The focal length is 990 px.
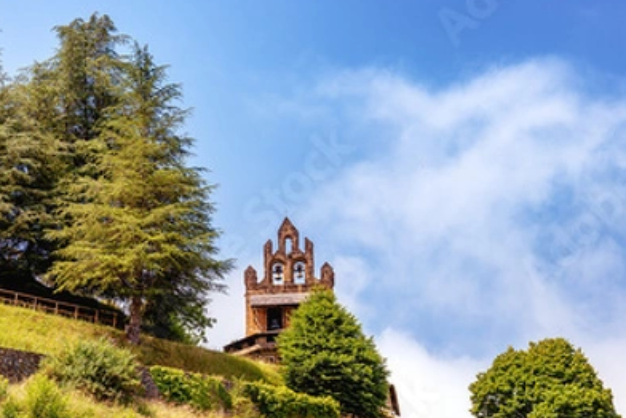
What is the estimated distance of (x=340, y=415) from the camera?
4367cm

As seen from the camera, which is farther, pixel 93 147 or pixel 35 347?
pixel 93 147

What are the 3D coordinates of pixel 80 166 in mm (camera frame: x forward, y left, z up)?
(51576, 12144, 2217)

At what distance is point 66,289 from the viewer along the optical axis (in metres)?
48.7

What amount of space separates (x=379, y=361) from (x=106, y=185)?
15.3 m

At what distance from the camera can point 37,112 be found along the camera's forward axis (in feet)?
174

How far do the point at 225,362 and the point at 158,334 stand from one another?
19.6 ft

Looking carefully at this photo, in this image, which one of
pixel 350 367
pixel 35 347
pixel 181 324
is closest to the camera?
pixel 35 347

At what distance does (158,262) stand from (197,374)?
6.69 meters

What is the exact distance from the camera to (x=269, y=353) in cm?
5888

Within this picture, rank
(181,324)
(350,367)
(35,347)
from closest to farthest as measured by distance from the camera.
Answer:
(35,347) → (350,367) → (181,324)

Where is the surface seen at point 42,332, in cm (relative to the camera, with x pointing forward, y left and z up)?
(4089, 1130, -516)

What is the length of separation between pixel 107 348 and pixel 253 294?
101 ft

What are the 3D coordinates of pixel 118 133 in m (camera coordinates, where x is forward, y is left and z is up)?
(50.68, 9.94, 3.89)

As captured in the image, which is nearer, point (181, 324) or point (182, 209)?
point (182, 209)

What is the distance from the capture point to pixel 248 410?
3822 cm

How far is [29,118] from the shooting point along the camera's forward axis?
166ft

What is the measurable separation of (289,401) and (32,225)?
16471mm

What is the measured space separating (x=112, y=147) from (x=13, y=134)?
4992 millimetres

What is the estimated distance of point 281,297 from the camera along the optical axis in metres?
66.4

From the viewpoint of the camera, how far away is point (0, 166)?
48230mm

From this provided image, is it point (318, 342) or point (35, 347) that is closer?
point (35, 347)

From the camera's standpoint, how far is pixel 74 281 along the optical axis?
4408 cm
